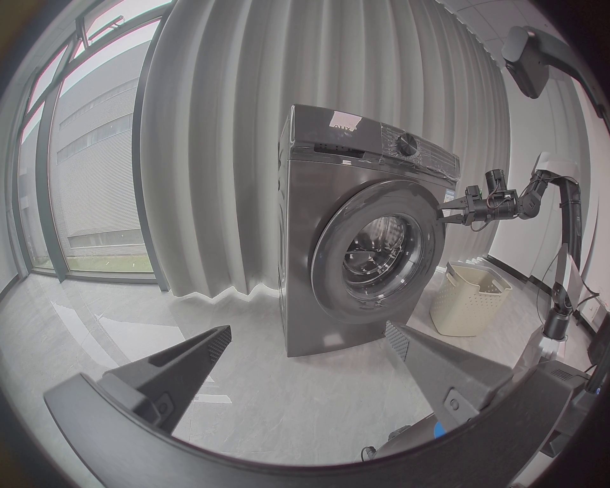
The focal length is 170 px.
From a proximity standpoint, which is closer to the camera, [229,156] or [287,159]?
[287,159]

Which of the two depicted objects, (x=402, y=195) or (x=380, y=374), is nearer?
(x=402, y=195)

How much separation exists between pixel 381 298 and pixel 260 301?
0.672m

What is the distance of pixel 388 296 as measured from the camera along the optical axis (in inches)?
22.14

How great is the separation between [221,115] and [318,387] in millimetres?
1162

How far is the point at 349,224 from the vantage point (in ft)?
1.272

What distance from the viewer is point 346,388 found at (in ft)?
1.593

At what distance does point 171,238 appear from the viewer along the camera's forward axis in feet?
2.336

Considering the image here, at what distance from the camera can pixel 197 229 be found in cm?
70.3

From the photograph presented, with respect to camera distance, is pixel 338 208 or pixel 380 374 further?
pixel 380 374

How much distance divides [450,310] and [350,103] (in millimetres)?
1179

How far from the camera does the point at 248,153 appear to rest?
0.674m

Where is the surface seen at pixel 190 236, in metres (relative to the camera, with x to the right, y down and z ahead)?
(-0.556, -0.036, 0.712)

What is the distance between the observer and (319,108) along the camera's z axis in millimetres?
290

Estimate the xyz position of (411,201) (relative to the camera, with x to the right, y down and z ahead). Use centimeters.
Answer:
(30.2, -11.8, 40.5)

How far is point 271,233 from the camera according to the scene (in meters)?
0.838

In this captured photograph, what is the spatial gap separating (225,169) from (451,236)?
1791 mm

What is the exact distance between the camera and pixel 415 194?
395mm

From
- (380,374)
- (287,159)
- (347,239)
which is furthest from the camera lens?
(380,374)

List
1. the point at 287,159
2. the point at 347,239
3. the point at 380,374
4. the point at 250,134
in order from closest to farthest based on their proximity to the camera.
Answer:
the point at 287,159 < the point at 347,239 < the point at 380,374 < the point at 250,134

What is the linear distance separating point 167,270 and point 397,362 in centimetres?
124.1

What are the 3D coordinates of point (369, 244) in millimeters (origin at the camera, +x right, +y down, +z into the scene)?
(215, 2, 522)

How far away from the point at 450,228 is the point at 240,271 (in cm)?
168.8
